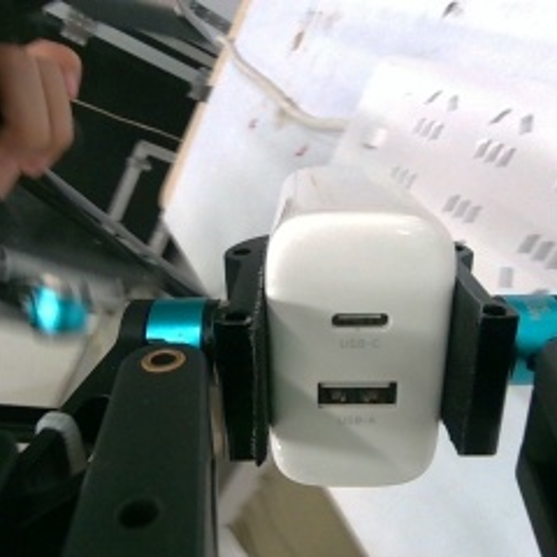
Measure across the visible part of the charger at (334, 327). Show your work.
Physical span ≈ 3.2 cm
Edge pixels: (270, 327), (446, 327)
Span in pixels = 446 - 270 = 176 px
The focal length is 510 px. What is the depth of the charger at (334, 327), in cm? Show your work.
Depth = focal length · physical span / span in pixels = 510 · 3.2 / 176 = 9.3 cm
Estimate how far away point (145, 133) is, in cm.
212.4
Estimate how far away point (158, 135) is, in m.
2.15
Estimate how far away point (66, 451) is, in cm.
6.9
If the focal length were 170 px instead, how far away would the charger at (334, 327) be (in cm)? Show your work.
Depth = focal length · physical span / span in pixels = 170 · 3.2 / 176 = 3.1 cm
